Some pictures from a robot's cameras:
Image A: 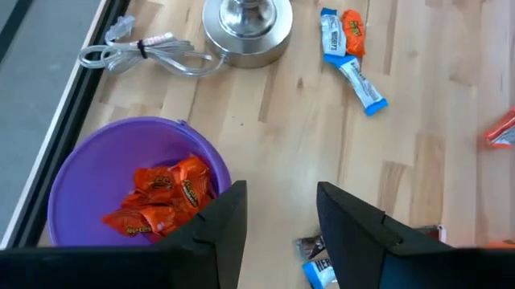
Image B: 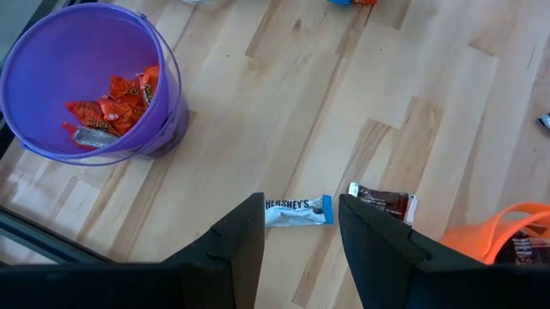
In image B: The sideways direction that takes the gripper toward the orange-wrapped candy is left.
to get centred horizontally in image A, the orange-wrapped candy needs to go right.
